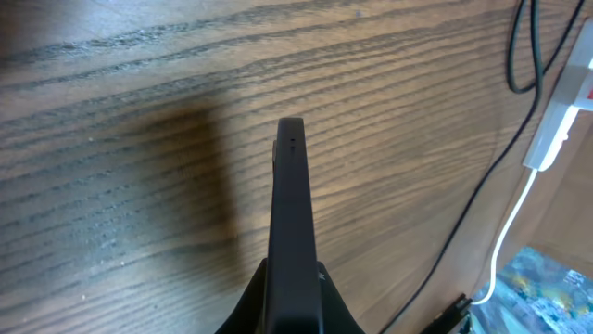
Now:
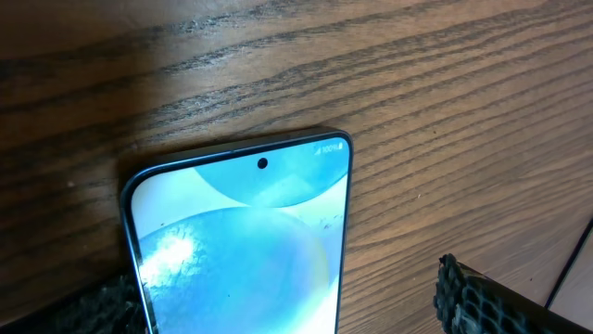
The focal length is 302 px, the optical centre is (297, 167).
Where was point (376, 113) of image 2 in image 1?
[316, 98]
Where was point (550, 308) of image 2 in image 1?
[444, 258]
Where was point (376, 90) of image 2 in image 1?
[317, 81]
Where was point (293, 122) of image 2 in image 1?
[255, 102]
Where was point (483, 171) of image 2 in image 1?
[394, 147]
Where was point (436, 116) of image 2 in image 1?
[360, 103]
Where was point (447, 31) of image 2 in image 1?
[370, 40]
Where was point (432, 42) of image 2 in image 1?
[359, 47]
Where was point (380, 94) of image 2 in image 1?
[319, 84]
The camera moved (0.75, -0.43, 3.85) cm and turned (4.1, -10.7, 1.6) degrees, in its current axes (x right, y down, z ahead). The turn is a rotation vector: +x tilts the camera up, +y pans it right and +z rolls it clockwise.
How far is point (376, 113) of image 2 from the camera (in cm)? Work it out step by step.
Same point in image 1: (316, 98)
Lens distortion: small
Corrected for the turn = (316, 98) rotated by (-4.1, 10.7, -1.6) degrees = (372, 118)
Shift in y = 118 - 113 = 5 px, too small to triangulate
Depth ≈ 12.0 cm
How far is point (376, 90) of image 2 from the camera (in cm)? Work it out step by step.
Same point in image 1: (317, 81)
Lens distortion: small
Corrected for the turn = (317, 81) rotated by (-4.1, 10.7, -1.6) degrees = (372, 101)
Shift in y = 101 - 90 = 11 px
Pixels from centre = 101 - 167 = -66 px
Depth = (focal length * move down - pixels from centre * move ahead) / shift = (302 * (-0.43) - (-66) * 3.85) / 11 = (-129.86 - (-254.1)) / 11 = 124.24 / 11 = 11.3 cm
